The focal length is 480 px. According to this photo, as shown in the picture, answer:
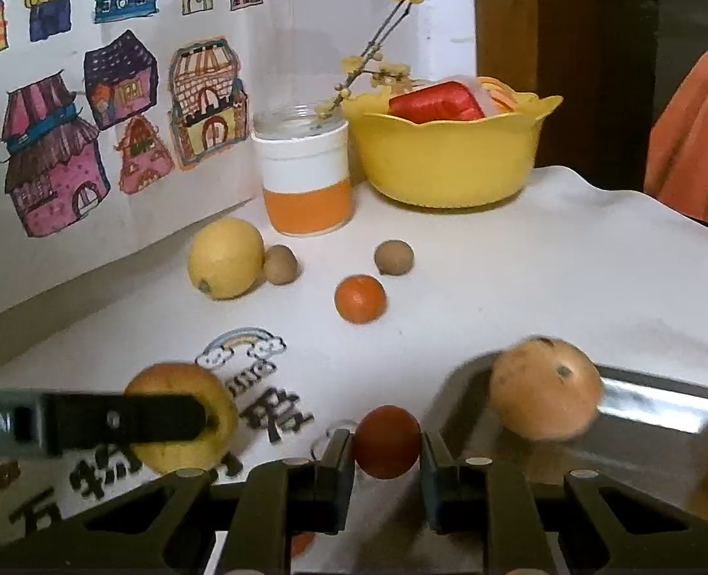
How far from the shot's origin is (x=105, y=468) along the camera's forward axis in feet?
0.722

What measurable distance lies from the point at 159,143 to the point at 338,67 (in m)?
0.218

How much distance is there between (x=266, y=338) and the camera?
30.6cm

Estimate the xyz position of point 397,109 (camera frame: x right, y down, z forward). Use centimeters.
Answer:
(4.1, -18.1, 46.9)

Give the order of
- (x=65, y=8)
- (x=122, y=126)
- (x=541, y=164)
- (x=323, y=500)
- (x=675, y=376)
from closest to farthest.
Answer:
(x=323, y=500), (x=675, y=376), (x=65, y=8), (x=122, y=126), (x=541, y=164)

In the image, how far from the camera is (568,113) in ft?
1.899

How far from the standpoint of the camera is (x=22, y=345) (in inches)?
12.28

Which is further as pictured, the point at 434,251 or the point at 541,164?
the point at 541,164

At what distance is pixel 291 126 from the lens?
15.49 inches

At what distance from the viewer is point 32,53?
0.250 meters

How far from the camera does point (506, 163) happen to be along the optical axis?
0.400 m

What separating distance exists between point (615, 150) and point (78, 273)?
0.724 meters

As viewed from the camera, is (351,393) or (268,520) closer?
(268,520)

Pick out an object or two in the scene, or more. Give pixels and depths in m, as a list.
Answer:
- small dark-red round fruit (385,439): 0.133 m
- yellow plastic bowl (447,163): 0.394 m
- yellow lemon (225,258): 0.326 m
- shiny metal tray (673,417): 0.202 m

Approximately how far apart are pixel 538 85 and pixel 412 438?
1.641ft

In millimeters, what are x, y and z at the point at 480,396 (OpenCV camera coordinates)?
(64, 54, 234)

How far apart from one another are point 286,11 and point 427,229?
0.814ft

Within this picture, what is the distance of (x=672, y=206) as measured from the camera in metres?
0.630
